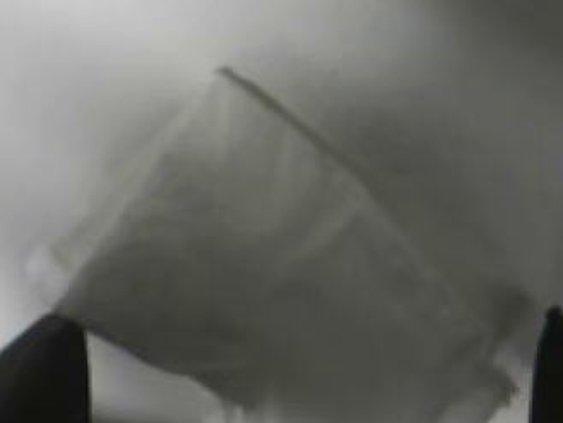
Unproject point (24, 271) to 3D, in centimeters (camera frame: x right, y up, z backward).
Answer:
(-4.2, -1.0, -13.8)

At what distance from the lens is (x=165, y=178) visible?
119mm

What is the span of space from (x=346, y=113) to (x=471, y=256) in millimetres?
30

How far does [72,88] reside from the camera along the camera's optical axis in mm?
122

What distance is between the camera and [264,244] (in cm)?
12.0

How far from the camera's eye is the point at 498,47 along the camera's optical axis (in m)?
0.114

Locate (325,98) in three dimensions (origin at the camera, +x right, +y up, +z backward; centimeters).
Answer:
(0.6, 1.6, -12.0)

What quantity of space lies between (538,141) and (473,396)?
0.041 metres

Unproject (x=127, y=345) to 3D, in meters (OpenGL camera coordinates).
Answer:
(-0.022, -0.019, -0.120)

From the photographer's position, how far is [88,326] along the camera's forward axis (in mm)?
120

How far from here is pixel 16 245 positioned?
0.136m

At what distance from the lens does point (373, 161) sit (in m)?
0.124

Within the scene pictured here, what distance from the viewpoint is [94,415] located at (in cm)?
14.9

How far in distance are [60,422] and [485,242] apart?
0.066 metres

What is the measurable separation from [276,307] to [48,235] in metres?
0.039

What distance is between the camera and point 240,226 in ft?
0.393

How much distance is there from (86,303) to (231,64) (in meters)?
0.039

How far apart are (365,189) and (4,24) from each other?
5.7 cm
